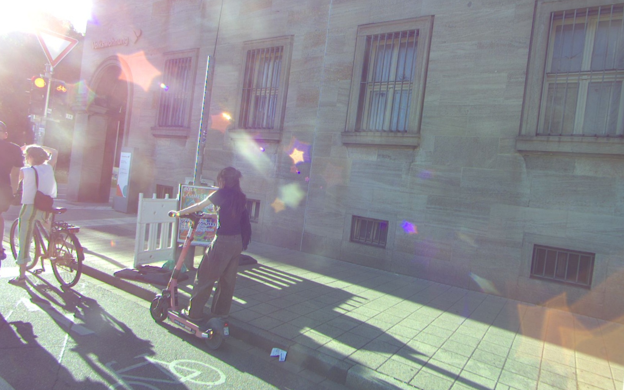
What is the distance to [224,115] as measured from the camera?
33.1 ft

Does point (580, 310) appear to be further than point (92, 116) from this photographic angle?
No

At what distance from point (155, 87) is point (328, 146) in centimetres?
668

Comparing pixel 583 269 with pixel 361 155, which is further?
pixel 361 155

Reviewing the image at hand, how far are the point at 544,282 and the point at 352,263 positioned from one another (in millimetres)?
3399

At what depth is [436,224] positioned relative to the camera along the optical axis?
6.78 m

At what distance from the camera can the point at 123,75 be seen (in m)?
14.2

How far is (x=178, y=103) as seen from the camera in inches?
458

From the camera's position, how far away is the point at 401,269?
7033 millimetres

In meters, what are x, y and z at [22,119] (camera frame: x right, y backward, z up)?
(-26.88, -37.11, 6.76)

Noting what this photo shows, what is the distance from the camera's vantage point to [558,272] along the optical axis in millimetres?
5775

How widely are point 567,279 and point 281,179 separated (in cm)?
591

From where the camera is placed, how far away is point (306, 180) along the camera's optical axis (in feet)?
27.7

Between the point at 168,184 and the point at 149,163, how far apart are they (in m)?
1.16

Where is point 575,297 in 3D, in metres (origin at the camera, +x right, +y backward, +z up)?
(3.98, -5.45, -1.49)

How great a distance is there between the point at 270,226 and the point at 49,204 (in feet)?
15.2

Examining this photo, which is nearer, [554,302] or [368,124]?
[554,302]

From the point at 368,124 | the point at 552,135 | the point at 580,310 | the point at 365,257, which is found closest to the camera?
the point at 580,310

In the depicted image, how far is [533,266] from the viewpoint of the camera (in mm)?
5905

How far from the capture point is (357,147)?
7.75m

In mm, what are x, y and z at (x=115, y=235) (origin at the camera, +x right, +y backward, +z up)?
(-4357, -8718, -864)

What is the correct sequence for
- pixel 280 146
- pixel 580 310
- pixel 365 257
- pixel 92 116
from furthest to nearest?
1. pixel 92 116
2. pixel 280 146
3. pixel 365 257
4. pixel 580 310

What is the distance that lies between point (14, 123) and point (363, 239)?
1951 inches
